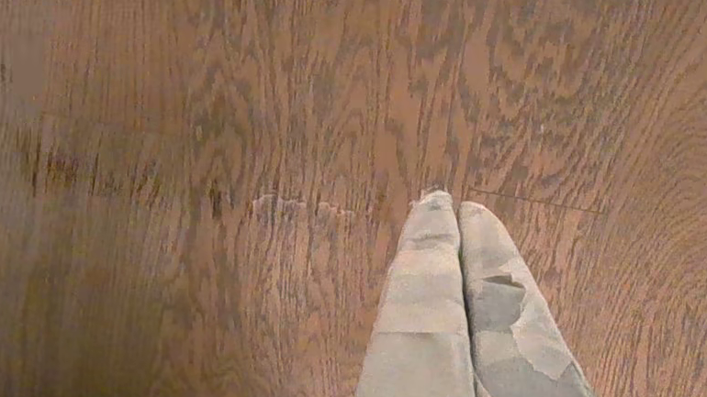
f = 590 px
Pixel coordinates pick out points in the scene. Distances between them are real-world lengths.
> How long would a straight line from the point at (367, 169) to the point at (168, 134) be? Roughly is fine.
About 176 mm.
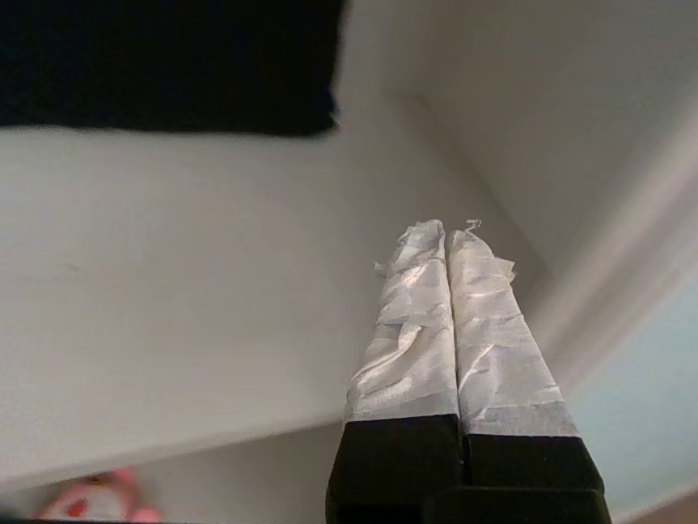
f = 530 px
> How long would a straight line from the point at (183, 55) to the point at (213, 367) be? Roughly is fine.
About 320 mm.
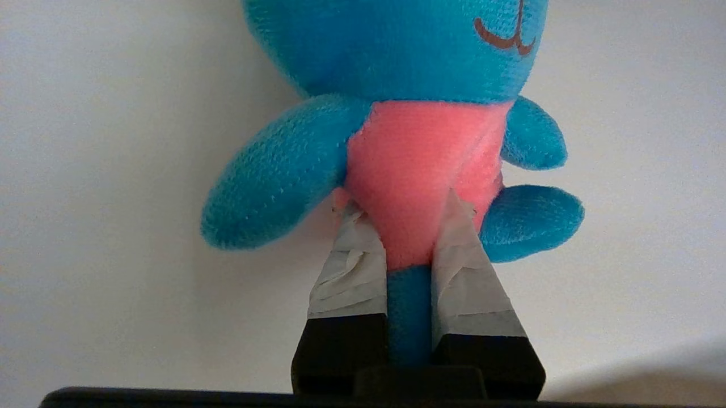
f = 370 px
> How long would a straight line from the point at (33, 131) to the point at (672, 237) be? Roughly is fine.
About 386 mm.
